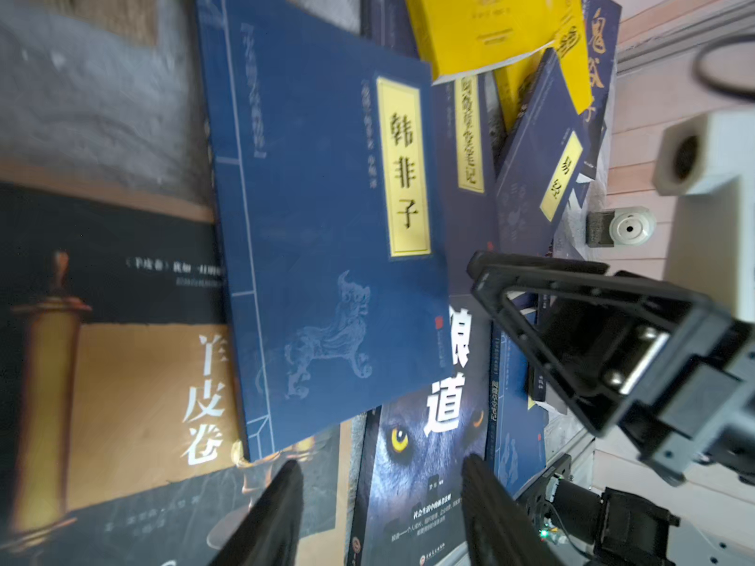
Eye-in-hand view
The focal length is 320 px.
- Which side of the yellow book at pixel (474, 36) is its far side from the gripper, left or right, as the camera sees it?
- Right
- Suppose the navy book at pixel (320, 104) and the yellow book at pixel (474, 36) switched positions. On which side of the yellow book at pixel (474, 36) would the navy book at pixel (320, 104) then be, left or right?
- Right
